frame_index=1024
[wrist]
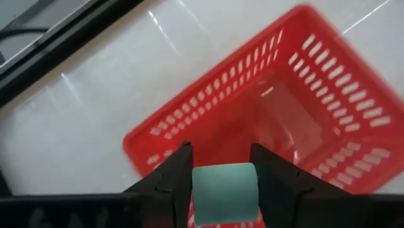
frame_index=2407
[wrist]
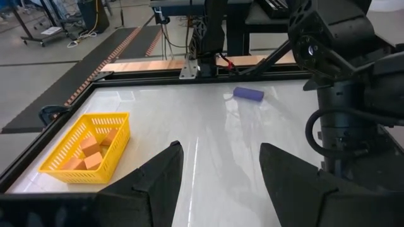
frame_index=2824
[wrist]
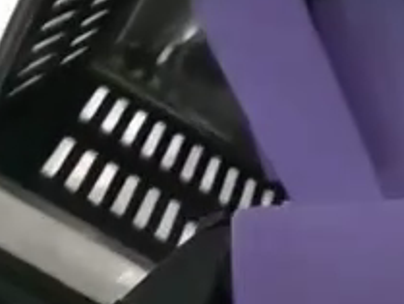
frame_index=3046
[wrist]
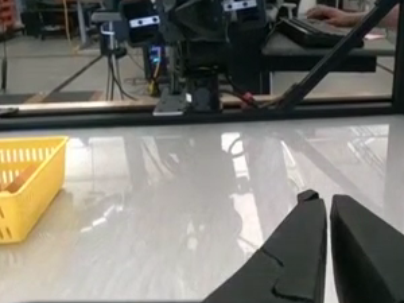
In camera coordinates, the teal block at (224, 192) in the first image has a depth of 9.1cm.
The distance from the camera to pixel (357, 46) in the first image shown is 18.1cm.
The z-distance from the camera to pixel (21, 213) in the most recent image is 44.3cm.
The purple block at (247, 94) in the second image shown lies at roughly 53.8cm from the camera.
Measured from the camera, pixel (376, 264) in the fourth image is 6.6cm away.
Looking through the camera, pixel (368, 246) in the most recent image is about 7.2cm away.
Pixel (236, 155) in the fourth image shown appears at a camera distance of 53.4cm.
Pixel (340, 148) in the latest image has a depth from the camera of 52.9cm.
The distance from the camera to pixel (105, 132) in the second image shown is 46.7cm.
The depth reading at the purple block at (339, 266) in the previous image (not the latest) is 7.3cm.
